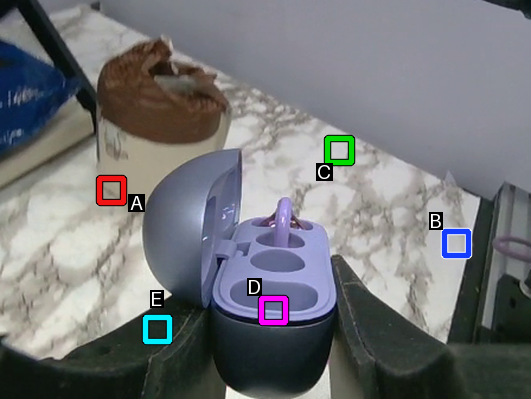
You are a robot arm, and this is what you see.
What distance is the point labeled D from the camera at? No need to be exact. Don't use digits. Four inches.
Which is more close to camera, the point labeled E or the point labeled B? The point labeled E.
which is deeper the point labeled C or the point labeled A The point labeled C.
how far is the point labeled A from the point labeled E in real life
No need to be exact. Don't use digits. Sixteen inches.
